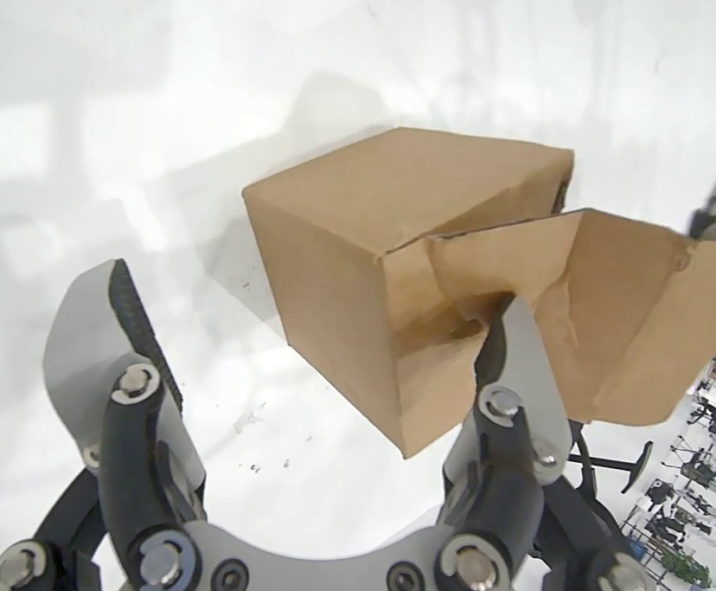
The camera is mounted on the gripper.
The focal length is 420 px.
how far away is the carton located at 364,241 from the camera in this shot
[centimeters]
10.2 cm
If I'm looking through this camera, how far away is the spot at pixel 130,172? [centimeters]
12.4 cm
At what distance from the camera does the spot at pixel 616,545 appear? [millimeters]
79 mm
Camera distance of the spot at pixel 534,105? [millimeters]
243 mm
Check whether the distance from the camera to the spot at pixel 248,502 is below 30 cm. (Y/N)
Y
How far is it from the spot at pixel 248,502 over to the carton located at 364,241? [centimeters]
19.0 cm
